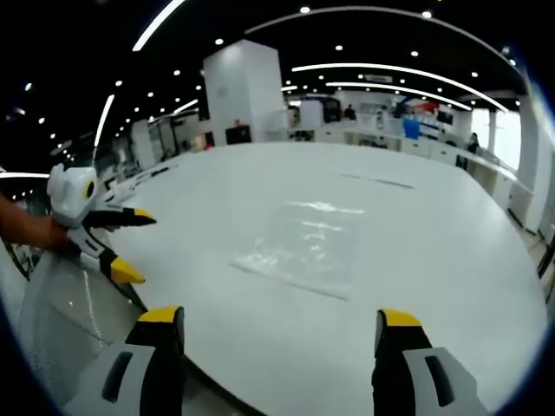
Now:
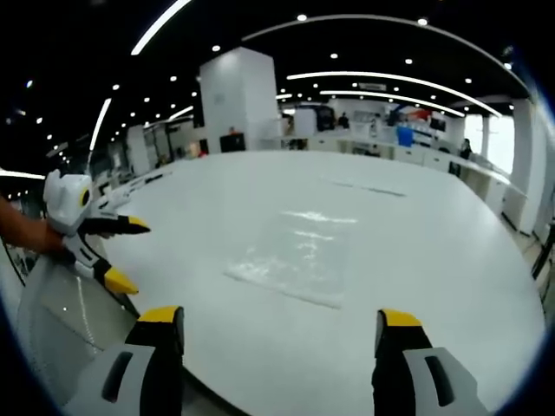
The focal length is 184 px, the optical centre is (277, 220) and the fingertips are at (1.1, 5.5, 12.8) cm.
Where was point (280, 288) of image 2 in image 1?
[287, 278]
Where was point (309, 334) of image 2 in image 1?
[315, 326]
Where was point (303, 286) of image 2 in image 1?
[310, 277]
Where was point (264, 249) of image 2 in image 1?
[270, 239]
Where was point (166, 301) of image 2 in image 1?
[171, 294]
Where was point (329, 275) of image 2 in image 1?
[336, 265]
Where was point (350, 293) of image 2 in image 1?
[357, 284]
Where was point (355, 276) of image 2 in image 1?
[363, 268]
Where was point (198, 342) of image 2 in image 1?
[201, 335]
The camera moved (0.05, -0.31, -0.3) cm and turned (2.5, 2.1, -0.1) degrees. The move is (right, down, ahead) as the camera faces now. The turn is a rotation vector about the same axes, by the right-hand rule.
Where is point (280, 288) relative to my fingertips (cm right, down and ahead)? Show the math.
Same point in image 1: (287, 278)
Lens distortion: small
With the camera's turn undone = (287, 278) rotated by (-2.5, -2.1, 0.1) degrees = (280, 287)
Parallax in y = 287 - 288 = -1 px, too small to triangulate
Estimated depth ≈ 22.9 cm
Right of the camera ≈ 0.4 cm
Down from the camera ≈ 8.8 cm
Offset = (right, down, depth) - fingertips = (0.4, 8.8, 22.9) - (1.1, 5.5, 12.8) = (-0.7, 3.3, 10.1) cm
Between the fingers? no
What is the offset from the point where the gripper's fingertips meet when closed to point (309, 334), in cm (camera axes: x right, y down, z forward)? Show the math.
Same point in image 1: (315, 326)
Lens distortion: too large to triangulate
Estimated depth ≈ 16.7 cm
Right of the camera ≈ 3.4 cm
Down from the camera ≈ 12.2 cm
Offset = (right, down, depth) - fingertips = (3.4, 12.2, 16.7) - (1.1, 5.5, 12.8) = (2.3, 6.7, 3.9) cm
Between the fingers? no
